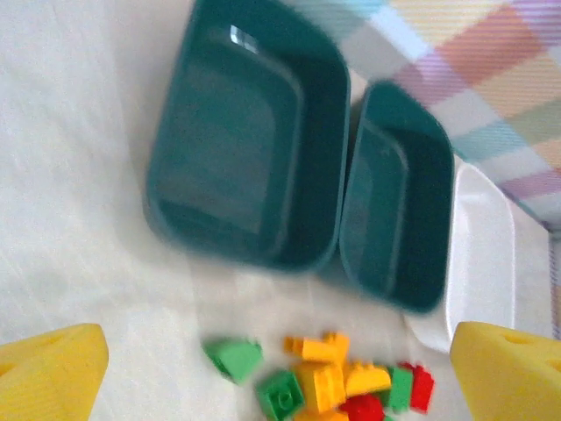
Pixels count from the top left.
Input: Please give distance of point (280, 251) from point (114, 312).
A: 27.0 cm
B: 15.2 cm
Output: B
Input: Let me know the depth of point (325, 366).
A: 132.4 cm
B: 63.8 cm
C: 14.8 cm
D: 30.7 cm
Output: D
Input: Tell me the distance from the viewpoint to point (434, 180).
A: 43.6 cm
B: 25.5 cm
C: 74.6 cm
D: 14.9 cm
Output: A
